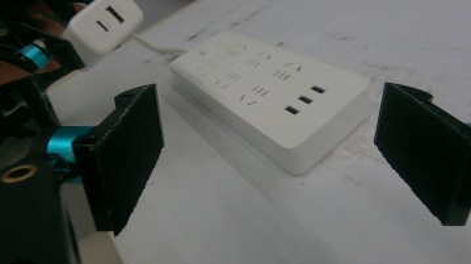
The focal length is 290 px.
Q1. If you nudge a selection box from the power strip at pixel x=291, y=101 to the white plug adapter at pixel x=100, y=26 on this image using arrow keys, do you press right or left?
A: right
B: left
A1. B

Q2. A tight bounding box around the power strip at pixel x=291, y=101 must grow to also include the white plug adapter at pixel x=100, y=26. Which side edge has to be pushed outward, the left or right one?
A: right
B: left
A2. B

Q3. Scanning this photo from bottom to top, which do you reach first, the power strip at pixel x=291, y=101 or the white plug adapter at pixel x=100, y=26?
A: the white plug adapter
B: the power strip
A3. B

